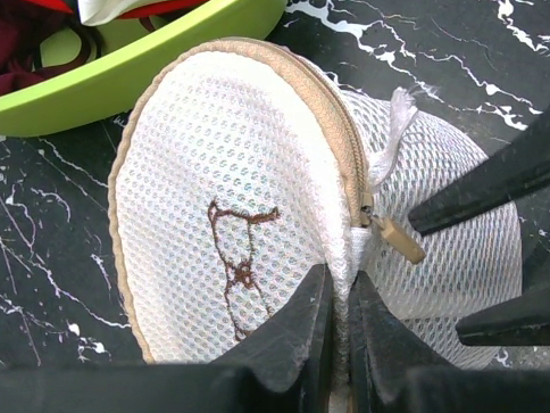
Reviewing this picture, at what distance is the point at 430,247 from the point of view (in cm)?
17.2

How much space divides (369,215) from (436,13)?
231mm

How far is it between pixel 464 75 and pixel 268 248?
0.659 ft

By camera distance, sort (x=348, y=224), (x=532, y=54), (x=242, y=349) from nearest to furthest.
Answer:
(x=242, y=349), (x=348, y=224), (x=532, y=54)

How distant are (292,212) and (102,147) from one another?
0.243 metres

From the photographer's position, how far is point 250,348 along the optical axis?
0.281 feet

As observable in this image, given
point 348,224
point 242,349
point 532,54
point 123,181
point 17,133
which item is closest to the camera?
point 242,349

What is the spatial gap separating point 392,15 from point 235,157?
20.5 centimetres

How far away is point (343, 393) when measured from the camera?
0.413 ft

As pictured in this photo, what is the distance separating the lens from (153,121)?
200mm

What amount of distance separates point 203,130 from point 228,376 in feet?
0.486

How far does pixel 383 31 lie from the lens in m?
0.316

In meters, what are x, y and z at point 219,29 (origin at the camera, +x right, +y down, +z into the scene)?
(-0.029, -0.097, 0.279)

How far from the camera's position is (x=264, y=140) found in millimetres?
158

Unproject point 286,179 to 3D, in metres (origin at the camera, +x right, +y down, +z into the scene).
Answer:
(0.004, -0.008, 0.151)

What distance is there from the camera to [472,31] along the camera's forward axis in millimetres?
299

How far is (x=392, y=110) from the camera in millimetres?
173

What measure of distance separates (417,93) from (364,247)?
0.654 ft

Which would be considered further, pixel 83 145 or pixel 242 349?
pixel 83 145

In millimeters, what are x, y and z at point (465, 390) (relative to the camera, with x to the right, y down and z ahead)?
(12, 12, 31)

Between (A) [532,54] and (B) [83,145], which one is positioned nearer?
(A) [532,54]

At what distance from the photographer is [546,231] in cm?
26.0

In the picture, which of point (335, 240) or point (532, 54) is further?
point (532, 54)
